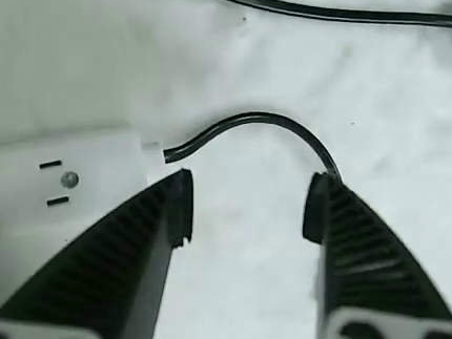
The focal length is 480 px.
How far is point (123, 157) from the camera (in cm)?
17.7
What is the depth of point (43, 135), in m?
0.172
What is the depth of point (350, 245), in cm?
10.1
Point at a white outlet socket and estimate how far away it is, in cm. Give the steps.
Position in the image: (69, 178)
Edges: (65, 137), (79, 220)
Span in pixels = sqrt((79 - 65)^2 + (220 - 137)^2) = 84 px
Real span ≈ 3.1 cm
Depth = focal length * real span / span in pixels = 480 * 3.1 / 84 = 17.7 cm
